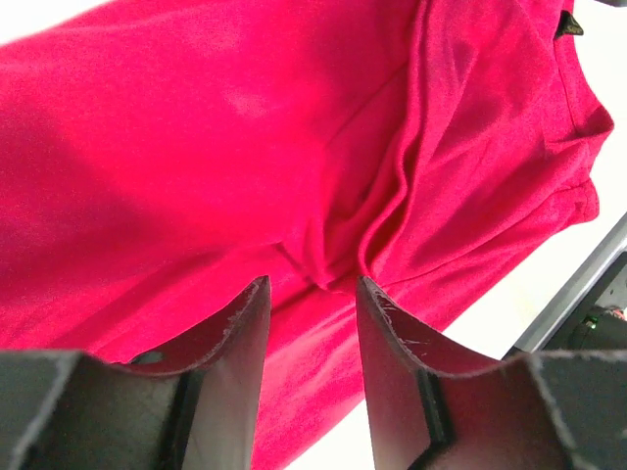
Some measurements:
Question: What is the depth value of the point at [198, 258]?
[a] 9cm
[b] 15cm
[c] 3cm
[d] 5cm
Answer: b

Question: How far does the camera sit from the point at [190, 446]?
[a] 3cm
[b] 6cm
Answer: b

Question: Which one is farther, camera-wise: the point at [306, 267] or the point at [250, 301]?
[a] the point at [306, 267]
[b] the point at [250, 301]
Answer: a

